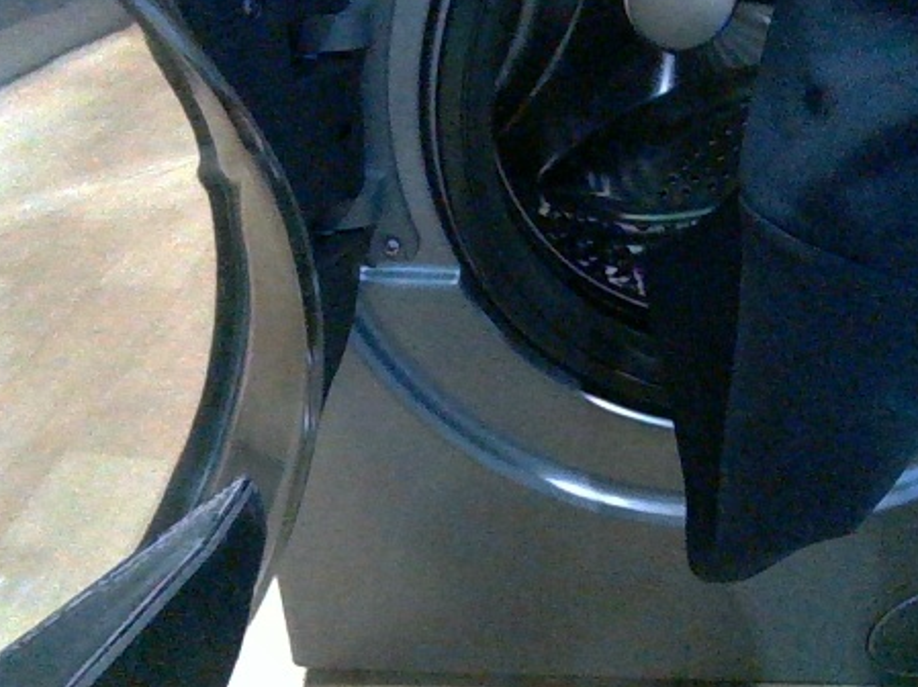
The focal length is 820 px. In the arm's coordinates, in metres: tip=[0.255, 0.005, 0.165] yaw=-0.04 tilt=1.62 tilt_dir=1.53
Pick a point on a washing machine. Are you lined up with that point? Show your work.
Washing machine: pixel (518, 379)
Going straight down, the gripper lands: below the picture
Offset right in the picture ≈ -0.001 m
Offset up in the picture ≈ 0.365 m
Picture right, in the arm's axes = (cos(yaw), sin(yaw)) = (cos(-0.04), sin(-0.04)) = (0.999, -0.040)
Picture up, in the arm's axes = (-sin(yaw), cos(yaw)) = (0.040, 0.999)
Move = offset right · picture right + offset up · picture up = -0.001 · (0.999, -0.040) + 0.365 · (0.040, 0.999) = (0.014, 0.365) m
Goal = tip + move = (0.255, 0.005) + (0.014, 0.365) = (0.269, 0.370) m
Length of the move = √(0.014² + 0.365²) = 0.365 m
Lined up (within 0.02 m)? 0.365 ≥ 0.02, so no
